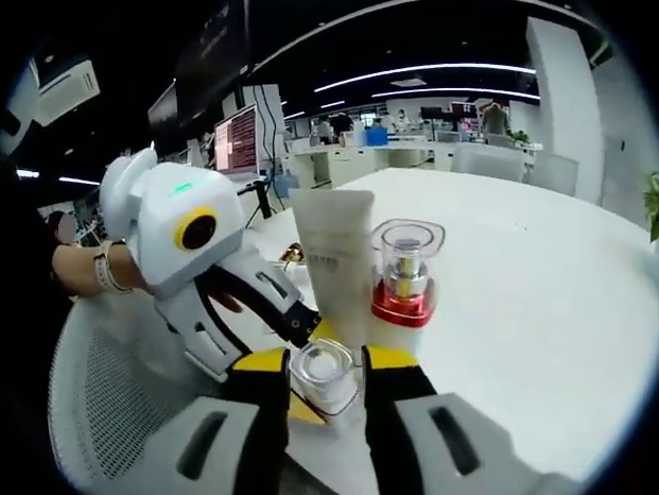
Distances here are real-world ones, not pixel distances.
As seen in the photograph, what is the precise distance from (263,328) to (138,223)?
0.24m

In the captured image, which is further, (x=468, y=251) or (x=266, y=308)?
(x=468, y=251)

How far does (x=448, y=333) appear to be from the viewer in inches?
8.80

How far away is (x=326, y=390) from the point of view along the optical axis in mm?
104

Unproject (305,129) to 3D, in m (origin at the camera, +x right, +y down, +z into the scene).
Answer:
(-0.594, -2.905, 4.913)

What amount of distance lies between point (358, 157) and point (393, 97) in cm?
329.8

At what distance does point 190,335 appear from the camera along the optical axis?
0.356ft

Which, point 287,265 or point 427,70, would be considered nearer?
point 287,265

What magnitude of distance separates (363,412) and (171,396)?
0.23 m

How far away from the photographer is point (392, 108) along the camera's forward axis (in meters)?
4.55

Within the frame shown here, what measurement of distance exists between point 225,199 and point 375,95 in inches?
228.83

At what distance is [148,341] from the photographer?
258mm

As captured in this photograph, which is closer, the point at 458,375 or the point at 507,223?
the point at 458,375

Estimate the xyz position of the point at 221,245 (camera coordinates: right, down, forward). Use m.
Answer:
(-0.068, -0.001, 0.129)

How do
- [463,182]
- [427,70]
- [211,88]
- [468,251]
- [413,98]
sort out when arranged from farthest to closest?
1. [413,98]
2. [427,70]
3. [463,182]
4. [211,88]
5. [468,251]

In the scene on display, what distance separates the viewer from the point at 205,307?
0.12 m

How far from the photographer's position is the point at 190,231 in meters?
0.10

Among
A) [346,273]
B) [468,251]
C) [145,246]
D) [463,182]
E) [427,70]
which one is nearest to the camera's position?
[145,246]

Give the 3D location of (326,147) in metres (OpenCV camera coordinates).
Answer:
(-0.047, -1.549, 3.205)

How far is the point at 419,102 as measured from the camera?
13.605 feet

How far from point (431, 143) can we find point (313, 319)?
2795 mm

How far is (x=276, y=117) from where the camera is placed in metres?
3.95

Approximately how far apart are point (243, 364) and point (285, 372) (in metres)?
0.02
